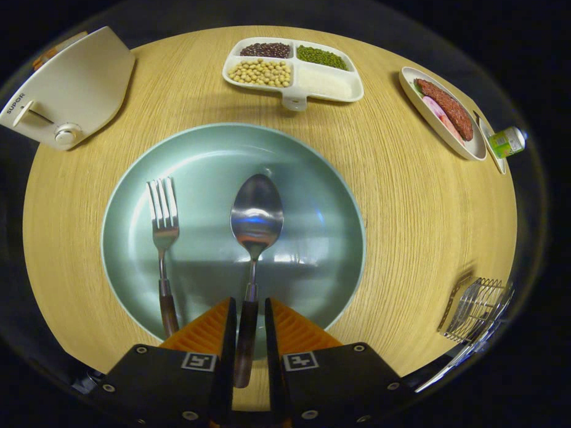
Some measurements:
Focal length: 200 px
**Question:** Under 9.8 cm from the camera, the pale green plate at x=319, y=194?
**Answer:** no

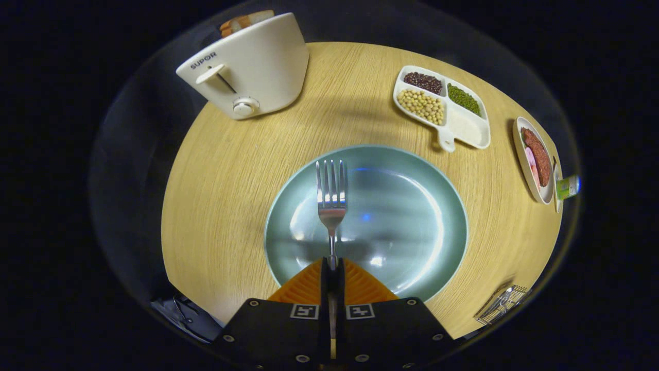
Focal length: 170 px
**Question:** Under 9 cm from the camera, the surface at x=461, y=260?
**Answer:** no

